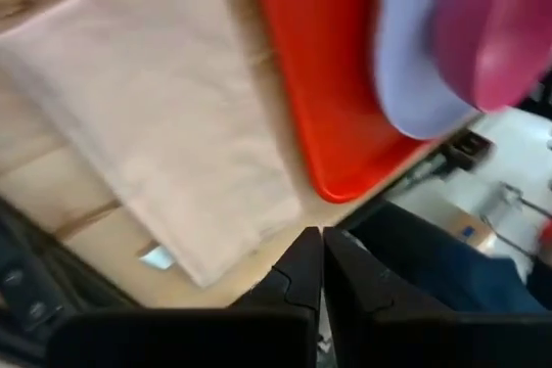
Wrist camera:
Operator: Which way should you move, and how far in each direction, so you point directly at the dark pink bowl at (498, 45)?
Robot: Move 19.7 cm right and 7.7 cm up to align with the dark pink bowl.
Operator: What's the depth to the dark pink bowl?
Robot: 33.4 cm, roughly.
